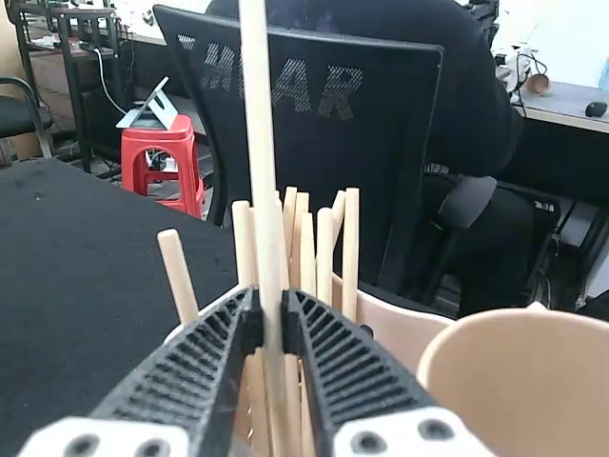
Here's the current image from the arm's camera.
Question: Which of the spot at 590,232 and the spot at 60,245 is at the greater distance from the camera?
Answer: the spot at 590,232

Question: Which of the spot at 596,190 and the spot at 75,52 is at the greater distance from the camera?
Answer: the spot at 75,52

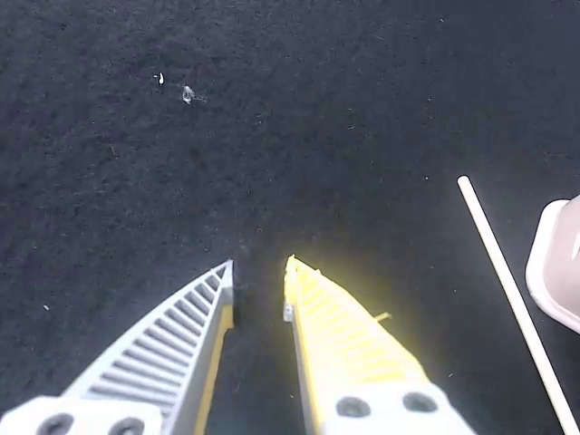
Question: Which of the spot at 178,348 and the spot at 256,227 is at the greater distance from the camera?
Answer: the spot at 256,227

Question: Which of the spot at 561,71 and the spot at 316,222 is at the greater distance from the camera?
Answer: the spot at 561,71

